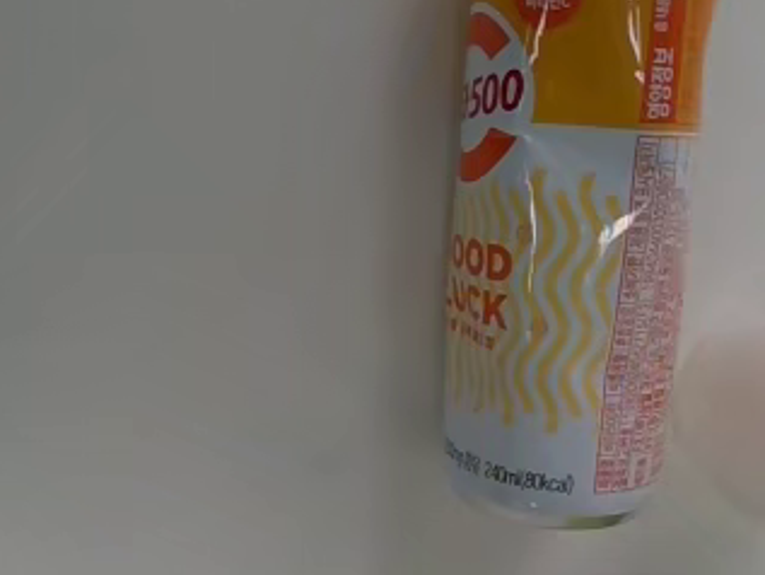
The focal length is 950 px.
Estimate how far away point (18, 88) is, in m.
0.19
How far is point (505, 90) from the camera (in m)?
0.19
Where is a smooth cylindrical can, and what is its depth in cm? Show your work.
Location: (565, 196)
Opposite edges: (455, 183), (685, 213)
Size in pixels = √((685 - 455)² + (213 - 183)²) = 232 px
True size ≈ 4.9 cm
Distance from the camera = focal length × true size / size in pixels = 950 × 4.9 / 232 = 20.1 cm
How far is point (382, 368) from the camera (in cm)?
23.6
